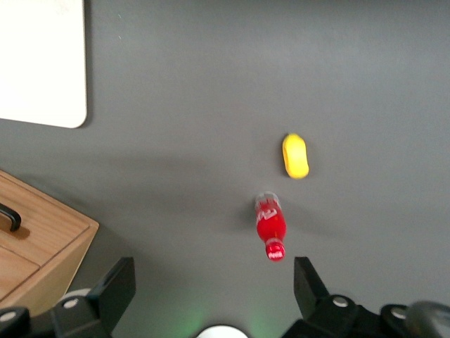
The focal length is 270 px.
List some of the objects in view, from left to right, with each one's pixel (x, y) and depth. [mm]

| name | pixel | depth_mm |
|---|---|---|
| wooden drawer box | [39, 260] | 477 |
| white board | [43, 70] | 514 |
| red soda bottle | [271, 222] | 453 |
| yellow toy | [294, 147] | 500 |

